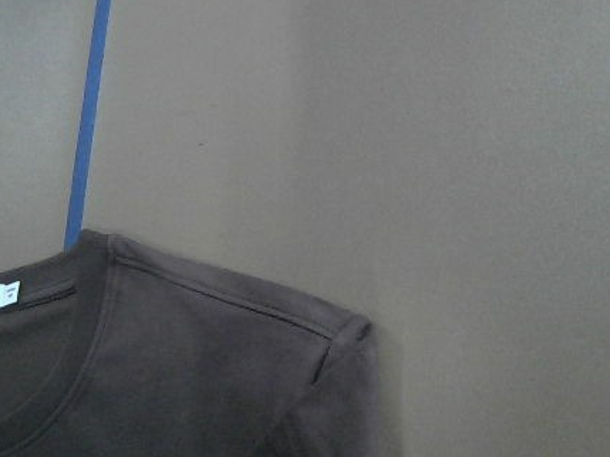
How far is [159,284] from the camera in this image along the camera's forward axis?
1.082 feet

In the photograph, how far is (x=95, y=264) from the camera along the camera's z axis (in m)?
0.346

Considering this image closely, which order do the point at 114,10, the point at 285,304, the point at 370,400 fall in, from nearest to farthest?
the point at 370,400 → the point at 285,304 → the point at 114,10

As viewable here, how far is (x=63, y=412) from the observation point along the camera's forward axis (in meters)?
0.333

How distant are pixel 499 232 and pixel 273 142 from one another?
0.117m

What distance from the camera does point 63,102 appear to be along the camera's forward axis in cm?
38.0

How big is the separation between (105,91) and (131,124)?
29 millimetres

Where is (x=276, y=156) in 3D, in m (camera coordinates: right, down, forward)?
(-0.014, -0.035, 0.324)

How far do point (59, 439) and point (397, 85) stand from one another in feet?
0.797

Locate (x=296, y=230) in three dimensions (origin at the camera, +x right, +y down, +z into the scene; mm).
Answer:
(-4, 1, 312)

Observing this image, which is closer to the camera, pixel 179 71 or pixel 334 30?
pixel 334 30

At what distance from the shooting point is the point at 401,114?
30.6 centimetres

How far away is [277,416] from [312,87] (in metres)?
0.158

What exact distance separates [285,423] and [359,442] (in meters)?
0.034

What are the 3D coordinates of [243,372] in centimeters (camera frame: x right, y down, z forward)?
(-2.8, 6.7, 30.4)

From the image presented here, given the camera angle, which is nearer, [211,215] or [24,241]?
[211,215]

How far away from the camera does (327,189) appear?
31.1cm

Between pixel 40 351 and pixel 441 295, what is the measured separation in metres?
0.213

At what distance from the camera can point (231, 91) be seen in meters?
0.341

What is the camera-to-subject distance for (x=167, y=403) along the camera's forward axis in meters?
0.314

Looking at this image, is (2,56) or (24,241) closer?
(24,241)

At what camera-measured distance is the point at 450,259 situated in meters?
0.284

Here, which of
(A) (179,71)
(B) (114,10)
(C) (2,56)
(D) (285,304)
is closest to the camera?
(D) (285,304)
